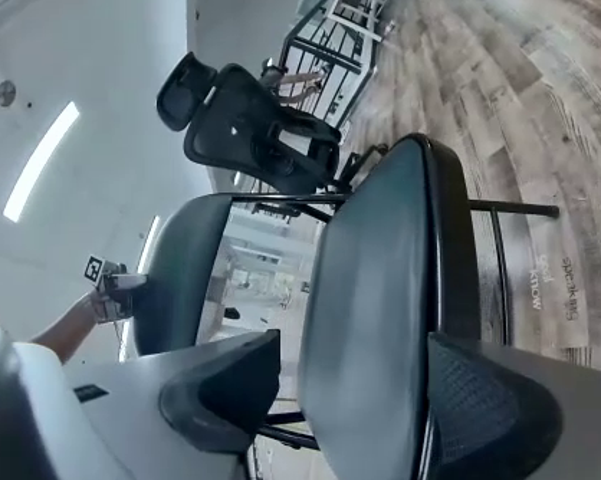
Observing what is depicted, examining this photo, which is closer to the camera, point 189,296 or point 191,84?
point 189,296

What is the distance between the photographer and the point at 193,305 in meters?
0.451

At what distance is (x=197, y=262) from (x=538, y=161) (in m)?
0.829

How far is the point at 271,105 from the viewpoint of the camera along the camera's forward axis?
993 millimetres

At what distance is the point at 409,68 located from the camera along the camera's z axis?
107.1 centimetres

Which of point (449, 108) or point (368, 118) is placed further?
point (368, 118)

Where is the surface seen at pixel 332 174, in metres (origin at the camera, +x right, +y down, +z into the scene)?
(0.163, -0.343, 1.102)

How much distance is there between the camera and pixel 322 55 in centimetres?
196.7

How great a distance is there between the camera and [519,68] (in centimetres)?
33.2

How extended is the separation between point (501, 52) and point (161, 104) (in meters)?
1.277

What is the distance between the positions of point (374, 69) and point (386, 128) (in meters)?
1.239

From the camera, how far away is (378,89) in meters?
1.549

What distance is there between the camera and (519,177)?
0.358 m

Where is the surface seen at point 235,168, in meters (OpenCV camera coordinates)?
(-0.303, -0.316, 0.969)

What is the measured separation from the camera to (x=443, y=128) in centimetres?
68.2

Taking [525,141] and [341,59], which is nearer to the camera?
[525,141]

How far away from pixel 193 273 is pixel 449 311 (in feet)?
1.589

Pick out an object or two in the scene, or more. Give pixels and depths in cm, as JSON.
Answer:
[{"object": "backrest", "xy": [179, 263], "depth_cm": 48.6}]
